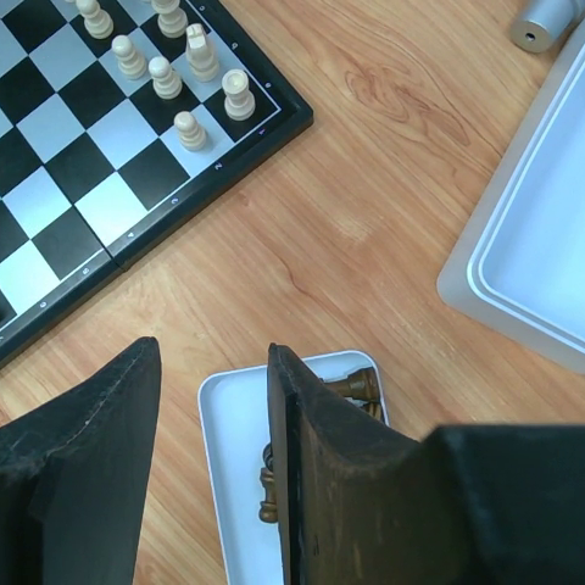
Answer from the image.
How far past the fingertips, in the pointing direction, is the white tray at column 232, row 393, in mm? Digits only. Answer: 66
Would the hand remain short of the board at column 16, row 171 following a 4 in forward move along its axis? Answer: Yep.
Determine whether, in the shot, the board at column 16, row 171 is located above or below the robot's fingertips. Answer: Above.
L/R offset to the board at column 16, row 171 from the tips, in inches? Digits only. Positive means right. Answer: -4.9
